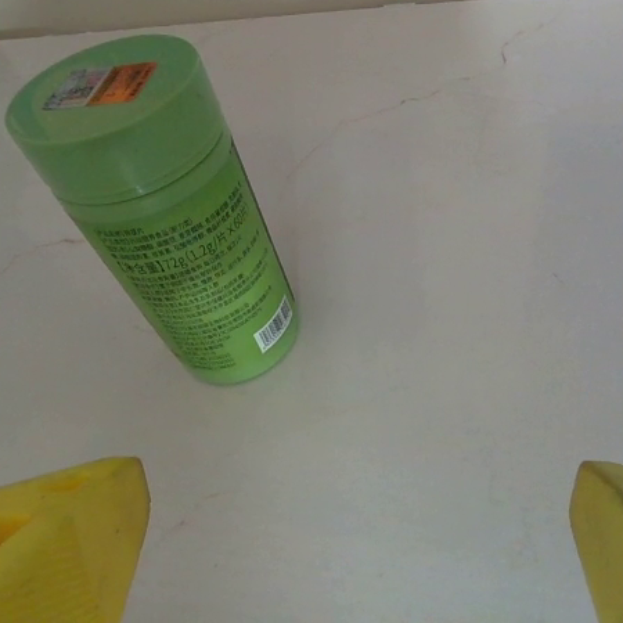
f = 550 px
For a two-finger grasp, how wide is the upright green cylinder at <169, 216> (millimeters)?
47 mm
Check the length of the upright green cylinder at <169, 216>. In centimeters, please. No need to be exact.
11 cm
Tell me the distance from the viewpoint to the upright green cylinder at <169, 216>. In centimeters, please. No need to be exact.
14 cm
